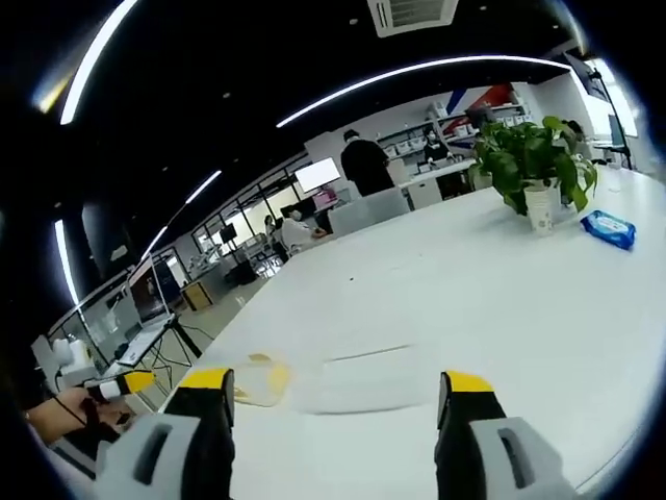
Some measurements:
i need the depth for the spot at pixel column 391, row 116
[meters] 3.96 m or so.
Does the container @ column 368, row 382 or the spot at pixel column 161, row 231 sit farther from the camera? The spot at pixel column 161, row 231 lies farther out.
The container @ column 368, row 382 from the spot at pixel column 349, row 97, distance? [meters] They're about 4.82 m apart.
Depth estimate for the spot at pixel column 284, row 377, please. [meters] Close to 0.36 m.
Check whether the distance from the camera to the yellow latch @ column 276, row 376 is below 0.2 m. no
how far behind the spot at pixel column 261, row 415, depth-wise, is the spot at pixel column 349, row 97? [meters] By about 3.17 m.
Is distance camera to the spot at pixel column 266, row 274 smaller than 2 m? no
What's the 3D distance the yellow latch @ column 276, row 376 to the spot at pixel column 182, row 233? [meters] About 6.64 m.
